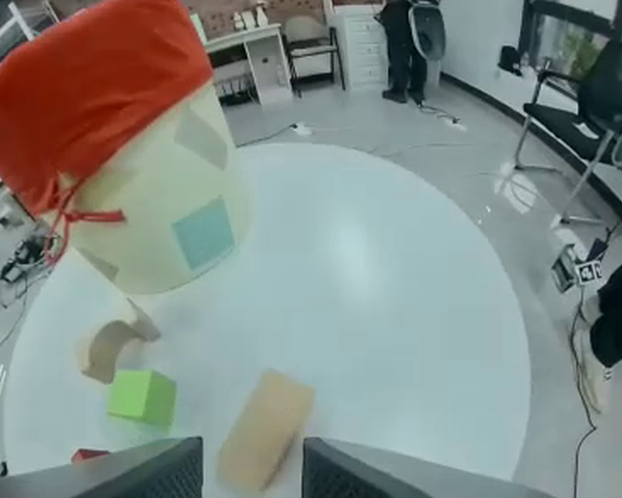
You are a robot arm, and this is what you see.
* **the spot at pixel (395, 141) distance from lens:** 67 in.
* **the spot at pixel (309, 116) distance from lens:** 83 in.
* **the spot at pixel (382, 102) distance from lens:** 87 in.
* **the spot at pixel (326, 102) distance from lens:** 90 in.
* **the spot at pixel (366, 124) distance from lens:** 75 in.
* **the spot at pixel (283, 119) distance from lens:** 83 in.
